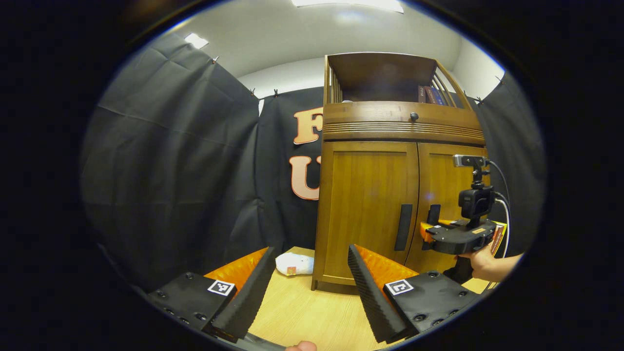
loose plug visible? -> no
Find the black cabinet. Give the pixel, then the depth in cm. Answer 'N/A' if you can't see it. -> N/A
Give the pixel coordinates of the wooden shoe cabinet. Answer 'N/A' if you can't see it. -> (399, 127)
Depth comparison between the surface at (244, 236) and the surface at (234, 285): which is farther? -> The farther one is the surface at (244, 236).
